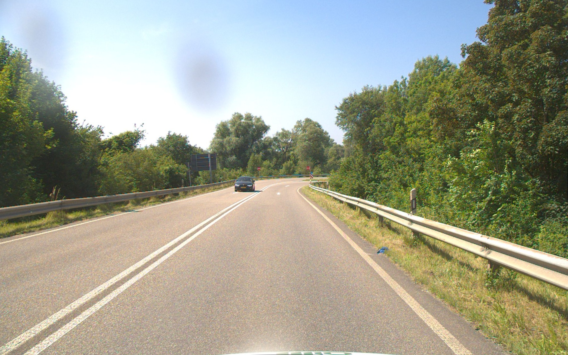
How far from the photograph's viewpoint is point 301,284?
682cm

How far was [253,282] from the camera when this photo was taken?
22.9 ft

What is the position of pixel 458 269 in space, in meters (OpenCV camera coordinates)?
(2.54, 1.36, 7.17)

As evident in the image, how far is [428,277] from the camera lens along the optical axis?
6.97m

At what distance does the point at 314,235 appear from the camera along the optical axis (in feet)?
40.7

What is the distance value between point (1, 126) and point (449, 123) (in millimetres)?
20326

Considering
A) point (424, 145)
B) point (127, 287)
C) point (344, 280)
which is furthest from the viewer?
point (424, 145)

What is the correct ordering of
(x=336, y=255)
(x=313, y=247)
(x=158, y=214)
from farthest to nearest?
(x=158, y=214) → (x=313, y=247) → (x=336, y=255)

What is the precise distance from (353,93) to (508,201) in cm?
5878

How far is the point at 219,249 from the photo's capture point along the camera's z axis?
10021 mm

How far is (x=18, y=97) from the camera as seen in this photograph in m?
24.8

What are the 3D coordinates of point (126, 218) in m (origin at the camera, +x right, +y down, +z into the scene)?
(-5.80, 1.49, 17.06)

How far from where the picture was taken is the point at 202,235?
12.2 m

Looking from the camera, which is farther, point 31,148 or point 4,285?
point 31,148

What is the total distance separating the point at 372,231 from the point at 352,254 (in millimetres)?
3022

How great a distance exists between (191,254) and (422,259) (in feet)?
14.3

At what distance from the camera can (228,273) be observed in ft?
24.7

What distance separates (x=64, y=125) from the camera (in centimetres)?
2696

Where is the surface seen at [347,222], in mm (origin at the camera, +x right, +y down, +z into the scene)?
(1913, 1489, 15515)

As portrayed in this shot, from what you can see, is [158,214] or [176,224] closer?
[176,224]

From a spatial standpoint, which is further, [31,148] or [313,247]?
[31,148]

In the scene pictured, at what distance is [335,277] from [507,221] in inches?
340

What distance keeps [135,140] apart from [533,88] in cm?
3768
